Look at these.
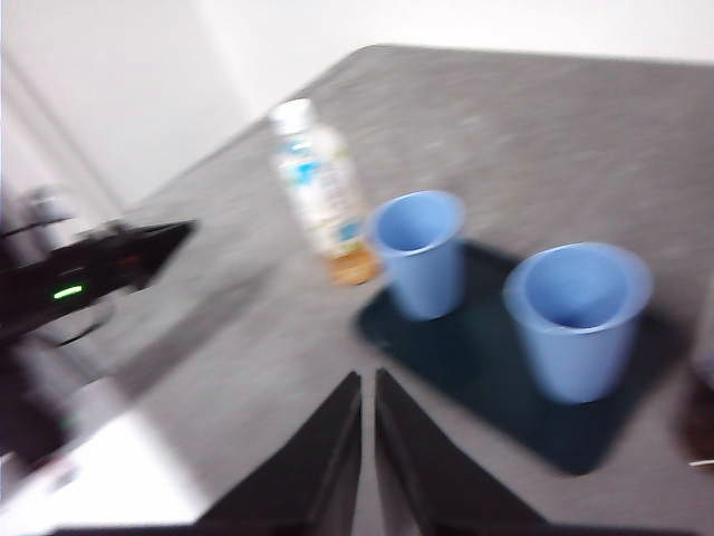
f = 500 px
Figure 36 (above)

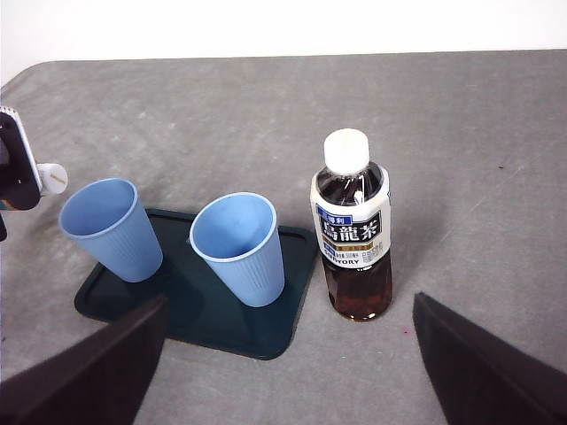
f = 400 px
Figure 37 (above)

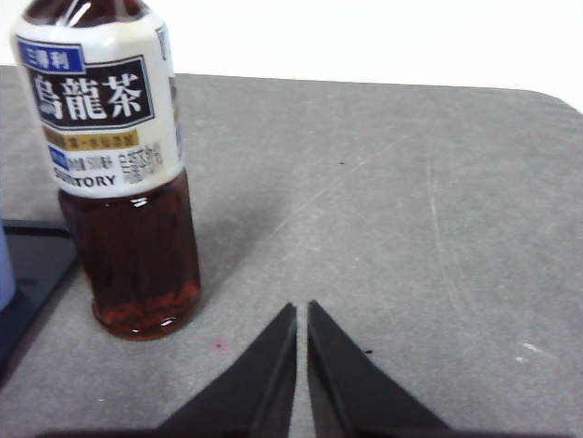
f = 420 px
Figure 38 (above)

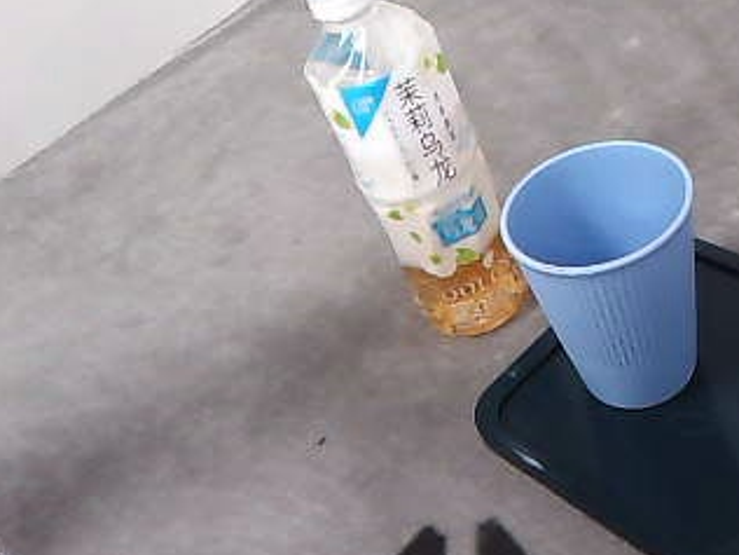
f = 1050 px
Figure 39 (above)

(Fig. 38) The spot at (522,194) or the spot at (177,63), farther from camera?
spot at (177,63)

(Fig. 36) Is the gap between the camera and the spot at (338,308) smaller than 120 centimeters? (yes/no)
yes

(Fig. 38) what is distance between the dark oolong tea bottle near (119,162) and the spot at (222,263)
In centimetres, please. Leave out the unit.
13.7

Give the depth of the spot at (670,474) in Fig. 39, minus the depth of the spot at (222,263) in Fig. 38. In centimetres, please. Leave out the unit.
14.8

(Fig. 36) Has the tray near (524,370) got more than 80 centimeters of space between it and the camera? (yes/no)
no

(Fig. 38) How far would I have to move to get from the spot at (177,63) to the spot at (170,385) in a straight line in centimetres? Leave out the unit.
55.3

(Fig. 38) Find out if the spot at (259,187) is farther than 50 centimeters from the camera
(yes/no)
no

